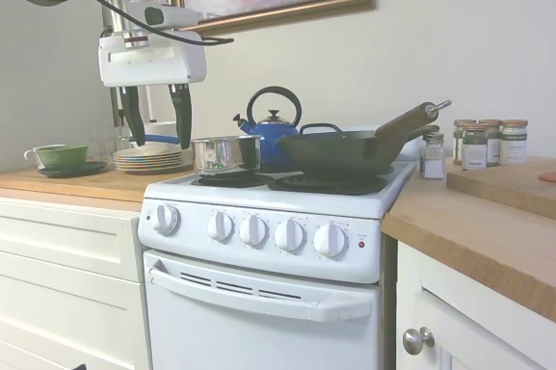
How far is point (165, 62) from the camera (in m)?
0.55
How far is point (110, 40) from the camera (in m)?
0.60
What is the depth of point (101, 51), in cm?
61.4
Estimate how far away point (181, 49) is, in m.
0.52
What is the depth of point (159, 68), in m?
0.56
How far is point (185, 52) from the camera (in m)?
0.52
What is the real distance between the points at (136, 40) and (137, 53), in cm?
2.7
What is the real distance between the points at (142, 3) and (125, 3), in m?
0.02
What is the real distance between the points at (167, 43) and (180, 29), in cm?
3.2
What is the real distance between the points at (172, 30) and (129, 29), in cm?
6.9
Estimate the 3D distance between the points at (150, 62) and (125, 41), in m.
0.05
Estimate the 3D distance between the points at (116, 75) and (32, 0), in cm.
14.6
